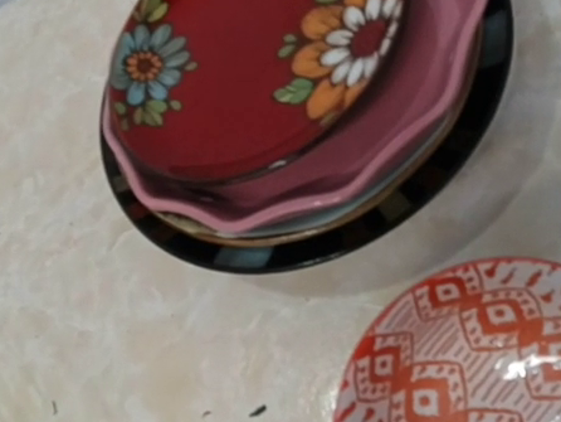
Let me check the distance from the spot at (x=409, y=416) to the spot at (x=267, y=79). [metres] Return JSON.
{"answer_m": 0.155}

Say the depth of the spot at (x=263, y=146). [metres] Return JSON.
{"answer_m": 0.268}

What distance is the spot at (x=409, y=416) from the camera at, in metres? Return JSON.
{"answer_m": 0.243}

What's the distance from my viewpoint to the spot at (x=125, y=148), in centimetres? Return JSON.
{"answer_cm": 29.8}

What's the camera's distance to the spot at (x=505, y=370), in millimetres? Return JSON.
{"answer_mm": 242}

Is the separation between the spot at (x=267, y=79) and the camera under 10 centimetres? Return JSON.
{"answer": false}

